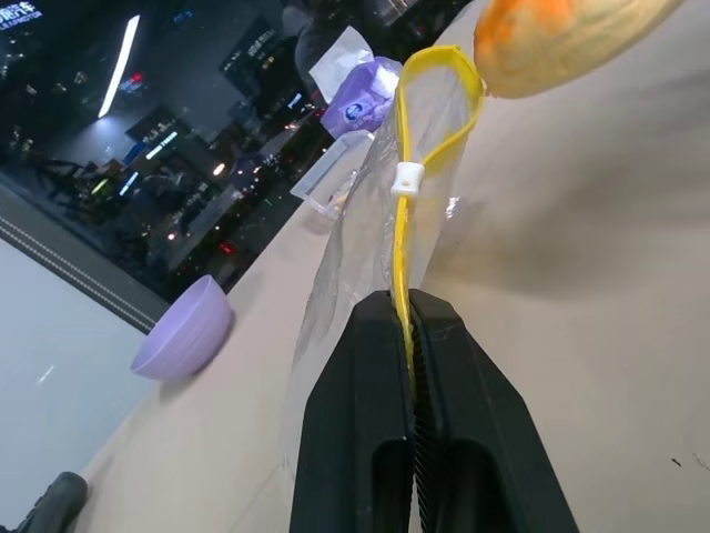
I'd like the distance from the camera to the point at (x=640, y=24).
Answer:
approximately 13.3 cm
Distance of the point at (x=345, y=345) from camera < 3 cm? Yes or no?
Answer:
no
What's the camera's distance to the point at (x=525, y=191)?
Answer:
approximately 25.9 cm
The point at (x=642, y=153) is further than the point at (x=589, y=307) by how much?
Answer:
approximately 3.6 cm
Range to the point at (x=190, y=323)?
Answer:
approximately 45.2 cm
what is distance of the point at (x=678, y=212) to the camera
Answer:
approximately 17.6 cm
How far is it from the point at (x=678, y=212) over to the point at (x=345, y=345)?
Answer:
approximately 16.8 cm
